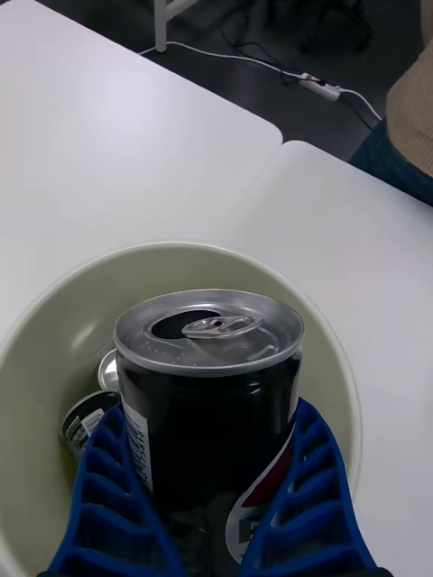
Depth to pixel x=36, y=359, please.
1. 23 centimeters 2. 49 centimeters
1
What is the distance between the camera and pixel x=63, y=378?
1. 27 centimeters 2. 7 centimeters 3. 51 centimeters 4. 14 centimeters
1
Quick sanity check: pixel x=65, y=146 more than 100 centimeters out from the camera?
1. Yes 2. No
2
